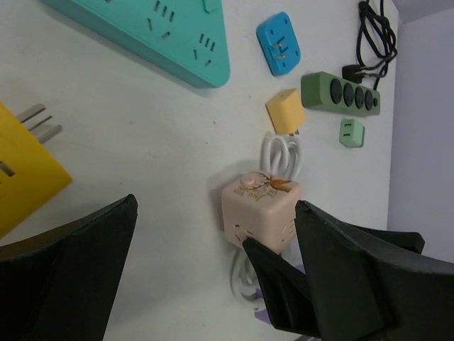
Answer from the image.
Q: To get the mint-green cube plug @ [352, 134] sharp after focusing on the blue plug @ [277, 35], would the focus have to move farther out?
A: yes
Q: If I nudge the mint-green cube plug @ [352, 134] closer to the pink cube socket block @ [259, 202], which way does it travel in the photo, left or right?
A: left
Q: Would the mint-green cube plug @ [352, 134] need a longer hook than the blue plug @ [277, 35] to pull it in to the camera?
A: yes
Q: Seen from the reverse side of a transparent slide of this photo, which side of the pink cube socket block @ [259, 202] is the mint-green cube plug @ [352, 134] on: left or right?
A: left
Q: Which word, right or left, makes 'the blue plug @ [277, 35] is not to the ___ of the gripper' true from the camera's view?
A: left
